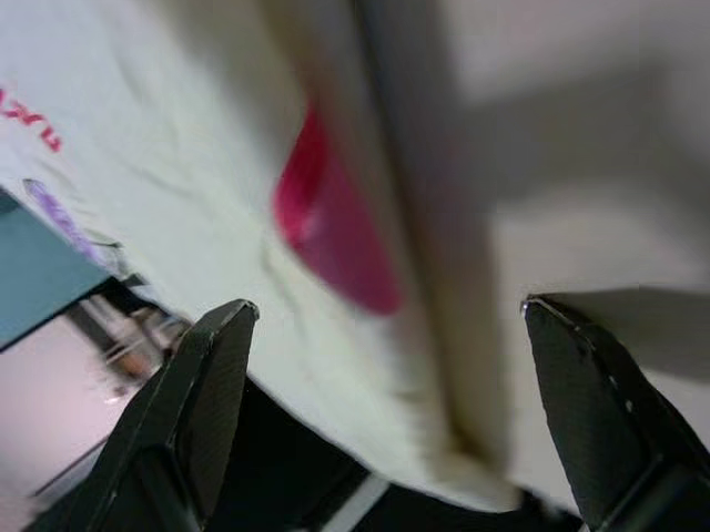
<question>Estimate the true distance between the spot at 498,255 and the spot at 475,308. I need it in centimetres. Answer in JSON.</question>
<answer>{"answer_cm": 2.1}</answer>
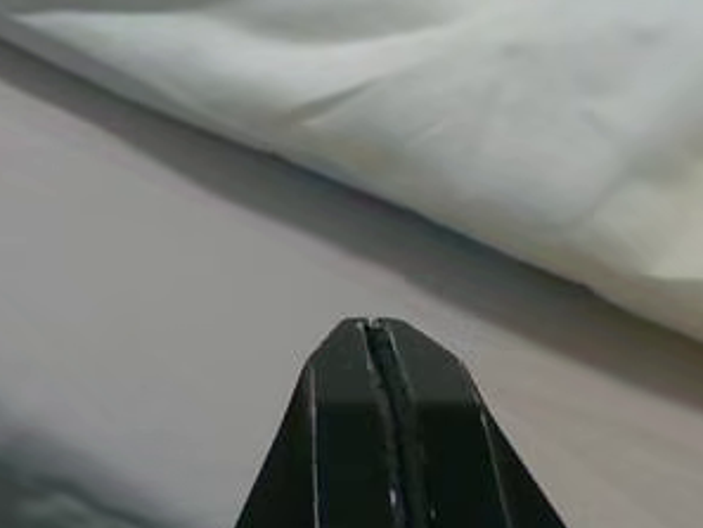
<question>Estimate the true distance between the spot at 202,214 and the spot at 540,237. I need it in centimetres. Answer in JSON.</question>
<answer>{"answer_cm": 7.4}</answer>
